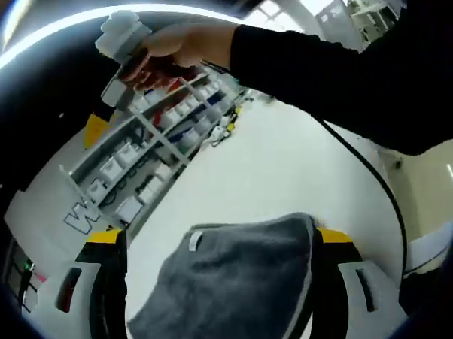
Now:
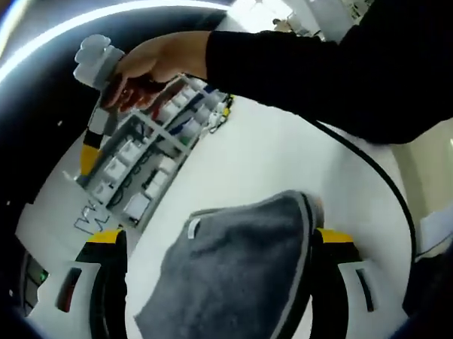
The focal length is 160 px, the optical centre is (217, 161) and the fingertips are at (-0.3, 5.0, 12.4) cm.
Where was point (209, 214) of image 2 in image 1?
[213, 228]
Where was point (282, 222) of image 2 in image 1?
[290, 242]
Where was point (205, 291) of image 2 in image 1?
[210, 304]
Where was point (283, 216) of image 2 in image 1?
[291, 236]
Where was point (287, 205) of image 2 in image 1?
[295, 227]
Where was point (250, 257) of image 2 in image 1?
[258, 272]
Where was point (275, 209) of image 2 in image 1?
[283, 230]
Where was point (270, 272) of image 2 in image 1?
[277, 286]
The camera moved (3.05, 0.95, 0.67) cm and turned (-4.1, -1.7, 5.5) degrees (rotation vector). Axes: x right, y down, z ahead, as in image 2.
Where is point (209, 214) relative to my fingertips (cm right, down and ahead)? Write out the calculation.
In image 1: (213, 228)
Lens distortion: small
With the camera's turn undone = (213, 228) rotated by (4.1, 1.7, -5.5) degrees = (224, 215)
Parallax in x = 224 - 209 = 15 px
Pixels from centre = 224 - 217 = 7 px
Depth = (focal length · move right - pixels from centre · move ahead) / parallax = (160 · 3.05 - 7 · 0.67) / 15 = (488 - 4.69) / 15 = 483.31 / 15 = 32.2 cm
Right of the camera ≈ -1.6 cm
Down from the camera ≈ 11.0 cm
From the fingertips = (right, down, depth) - fingertips = (-1.6, 11.0, 32.2) - (-0.3, 5.0, 12.4) = (-1.3, 6.0, 19.8) cm
Between the fingers? no
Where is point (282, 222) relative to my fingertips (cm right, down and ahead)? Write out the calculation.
In image 1: (290, 242)
Lens distortion: too large to triangulate
Estimated depth ≈ 16.5 cm
Right of the camera ≈ 7.6 cm
Down from the camera ≈ 7.0 cm
From the fingertips = (right, down, depth) - fingertips = (7.6, 7.0, 16.5) - (-0.3, 5.0, 12.4) = (7.9, 2.0, 4.1) cm
Between the fingers? no
